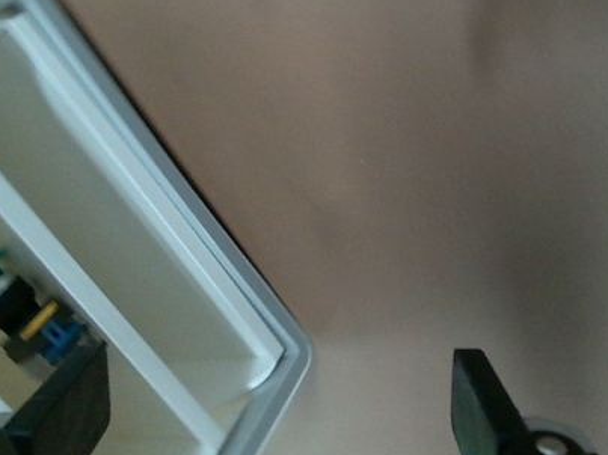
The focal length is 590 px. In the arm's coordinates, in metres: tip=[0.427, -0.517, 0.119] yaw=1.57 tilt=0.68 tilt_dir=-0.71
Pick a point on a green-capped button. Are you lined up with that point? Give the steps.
Green-capped button: at (9, 305)
Going straight down, the gripper lands at: (427, 158)
Gap right in the picture ~ -0.183 m
Gap up in the picture ~ -0.085 m
Picture right, in the arm's axes = (cos(yaw), sin(yaw)) = (cos(1.57), sin(1.57)) = (0.001, 1.000)
Picture up, in the arm's axes = (-sin(yaw), cos(yaw)) = (-1.000, 0.001)
Move = gap right * picture right + gap up * picture up = -0.183 * (0.001, 1.000) + (-0.085) * (-1.000, 0.001) = (0.085, -0.183) m
Goal = tip + move = (0.427, -0.517) + (0.085, -0.183) = (0.512, -0.700) m
Length of the move = sqrt(0.085**2 + (-0.183)**2) = 0.202 m
Lined up (within 0.02 m)? 0.202 >= 0.02, so no
